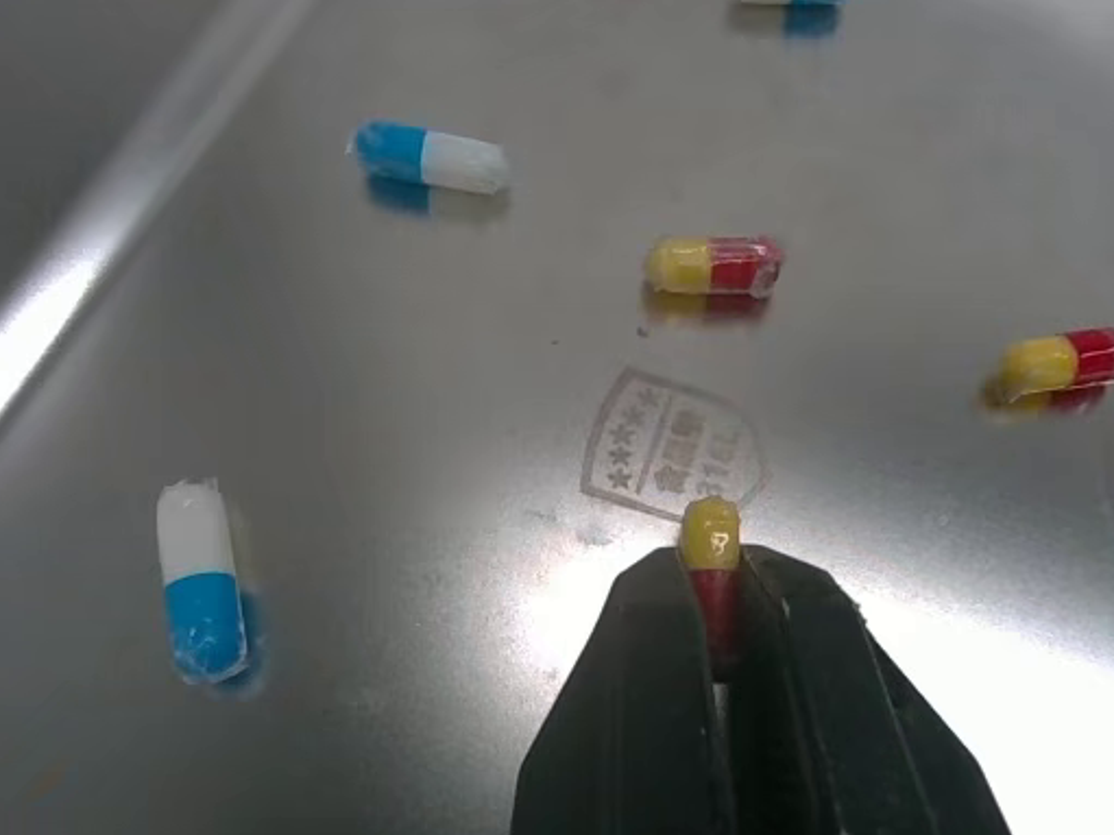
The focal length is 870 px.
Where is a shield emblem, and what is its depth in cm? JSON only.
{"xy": [676, 439], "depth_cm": 11.6}
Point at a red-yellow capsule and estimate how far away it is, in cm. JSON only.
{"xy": [703, 537], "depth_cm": 10.4}
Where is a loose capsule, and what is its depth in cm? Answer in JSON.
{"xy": [426, 158], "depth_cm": 12.7}
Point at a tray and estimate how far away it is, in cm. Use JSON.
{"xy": [1027, 101], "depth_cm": 14.7}
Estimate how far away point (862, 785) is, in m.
0.06
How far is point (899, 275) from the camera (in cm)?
12.9
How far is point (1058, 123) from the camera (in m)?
0.14
